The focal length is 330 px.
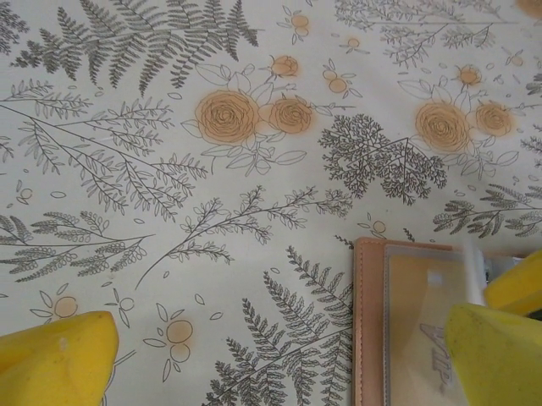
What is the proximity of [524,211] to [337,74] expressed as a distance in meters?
0.154

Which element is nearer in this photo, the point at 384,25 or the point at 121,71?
the point at 121,71

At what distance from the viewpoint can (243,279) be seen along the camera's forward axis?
179 millimetres

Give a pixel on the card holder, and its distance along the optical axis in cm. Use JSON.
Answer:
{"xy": [369, 338], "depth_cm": 17.5}

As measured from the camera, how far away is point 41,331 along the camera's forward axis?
7.9 centimetres

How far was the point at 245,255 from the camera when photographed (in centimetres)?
18.3

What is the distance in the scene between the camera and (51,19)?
0.719 ft

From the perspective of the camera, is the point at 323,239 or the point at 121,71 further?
the point at 121,71

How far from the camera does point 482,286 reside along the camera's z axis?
18.6 centimetres

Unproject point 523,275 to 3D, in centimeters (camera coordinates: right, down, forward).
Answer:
(11.2, 3.2, 14.6)

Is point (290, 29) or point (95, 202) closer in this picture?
point (95, 202)

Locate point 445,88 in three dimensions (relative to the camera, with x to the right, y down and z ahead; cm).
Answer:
(12.5, -8.4, 23.8)

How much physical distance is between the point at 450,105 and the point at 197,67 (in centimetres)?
17.9

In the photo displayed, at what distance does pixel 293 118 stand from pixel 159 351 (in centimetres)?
15.6

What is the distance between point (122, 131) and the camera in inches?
7.83

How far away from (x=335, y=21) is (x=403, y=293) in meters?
0.200

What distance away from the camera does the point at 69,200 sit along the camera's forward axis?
18.2 centimetres

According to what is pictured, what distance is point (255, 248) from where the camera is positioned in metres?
0.185
